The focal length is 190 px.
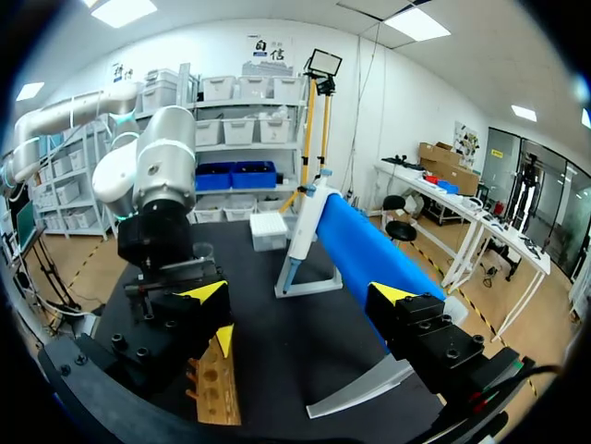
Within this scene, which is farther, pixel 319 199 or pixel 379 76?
pixel 379 76

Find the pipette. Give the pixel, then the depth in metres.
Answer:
(303, 228), 0.286 metres

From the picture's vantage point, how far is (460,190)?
2194 mm

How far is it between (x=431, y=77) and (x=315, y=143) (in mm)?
2631

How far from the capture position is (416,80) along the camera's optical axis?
2163 millimetres

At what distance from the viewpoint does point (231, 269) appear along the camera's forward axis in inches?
19.37

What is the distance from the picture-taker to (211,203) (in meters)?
2.024

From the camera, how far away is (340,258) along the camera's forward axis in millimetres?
224

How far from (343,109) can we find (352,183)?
102.5 cm

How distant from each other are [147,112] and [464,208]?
291.0 cm

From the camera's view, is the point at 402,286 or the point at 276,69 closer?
the point at 402,286

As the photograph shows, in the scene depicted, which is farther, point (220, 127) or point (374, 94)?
point (374, 94)

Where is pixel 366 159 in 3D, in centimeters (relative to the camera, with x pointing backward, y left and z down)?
(-257.4, -94.4, -79.7)

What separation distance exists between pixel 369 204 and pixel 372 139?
95.4cm

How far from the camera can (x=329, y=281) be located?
1.502 ft

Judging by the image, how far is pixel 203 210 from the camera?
1869mm

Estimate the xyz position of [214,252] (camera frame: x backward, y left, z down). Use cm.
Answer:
(-55.2, 26.0, 11.1)

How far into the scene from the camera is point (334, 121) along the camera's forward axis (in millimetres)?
2237
